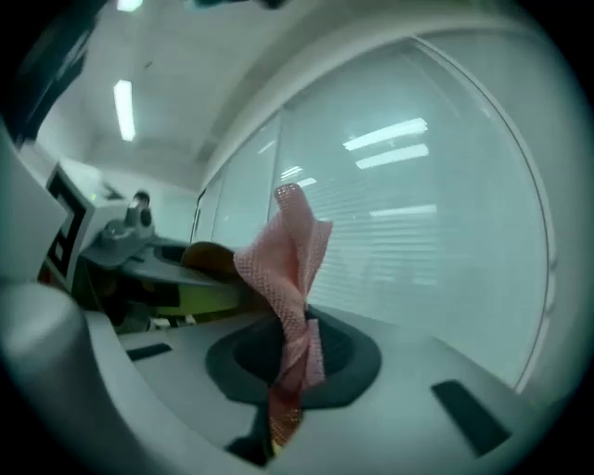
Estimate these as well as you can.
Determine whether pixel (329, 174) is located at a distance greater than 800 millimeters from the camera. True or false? False.
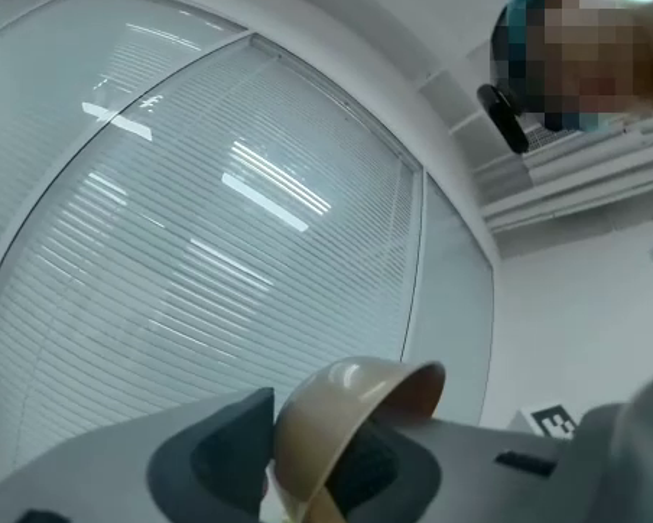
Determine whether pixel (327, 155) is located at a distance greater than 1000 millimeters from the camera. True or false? False.
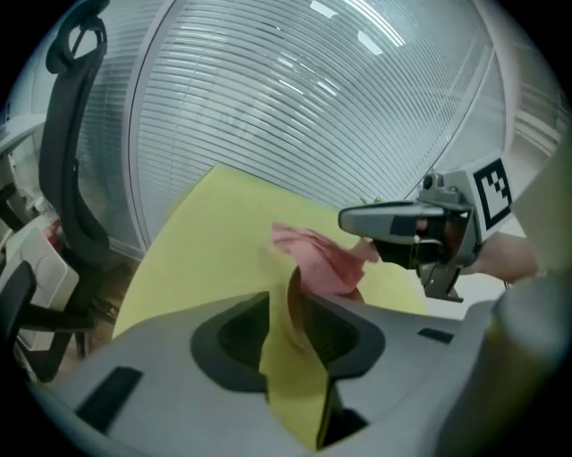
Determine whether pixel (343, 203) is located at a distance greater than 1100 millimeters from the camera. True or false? False.
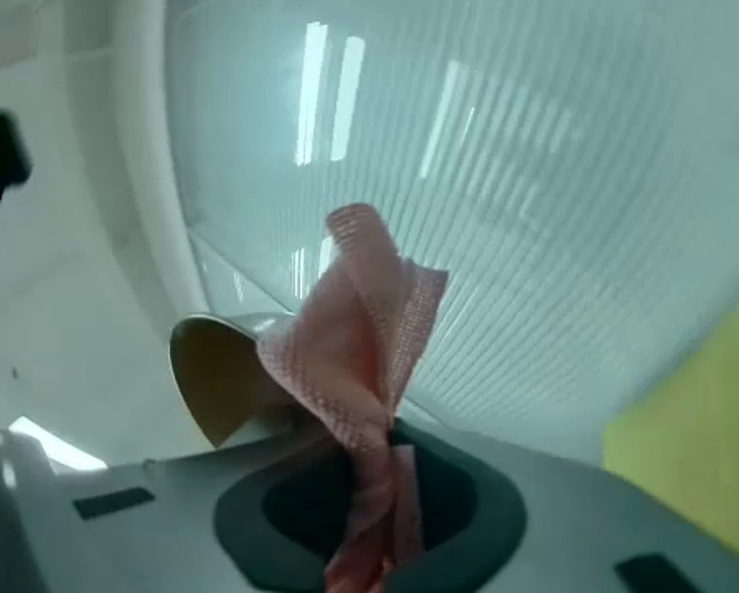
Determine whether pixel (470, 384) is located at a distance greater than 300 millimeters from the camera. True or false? True.
